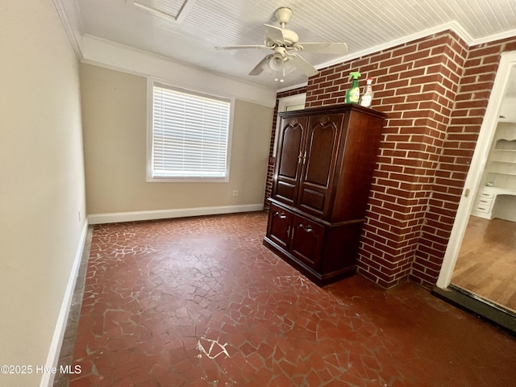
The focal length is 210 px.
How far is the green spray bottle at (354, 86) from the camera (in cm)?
202.1
